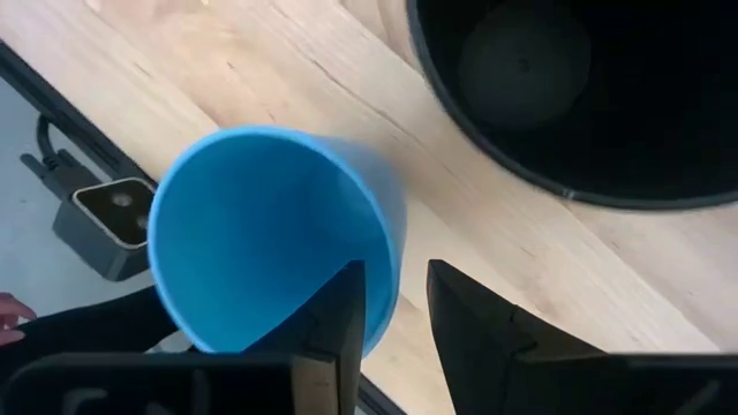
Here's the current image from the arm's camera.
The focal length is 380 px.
Filling the blank in 'the black cylindrical cup @ x=577, y=93 is to the ___ of the smooth round light-blue cup @ x=271, y=235', which word makes it true, left or right? Answer in JSON.

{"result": "right"}

Which gripper side, left or right, should face away from the smooth round light-blue cup @ x=271, y=235 for a sideways push, as the camera sees it? Answer in JSON.

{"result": "right"}

If we cropped this photo down to only its right half, would the black cylindrical cup @ x=577, y=93 still be in it? Answer in JSON.

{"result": "yes"}

Which is nearer to bumping into the bottom border of the picture: the smooth round light-blue cup @ x=271, y=235 or the black cylindrical cup @ x=577, y=93? Answer in JSON.

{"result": "the smooth round light-blue cup"}

If the robot collected items in top-down order as shown in the photo, which of the black cylindrical cup @ x=577, y=93 or the smooth round light-blue cup @ x=271, y=235 would be collected earlier? Answer in JSON.

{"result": "the black cylindrical cup"}

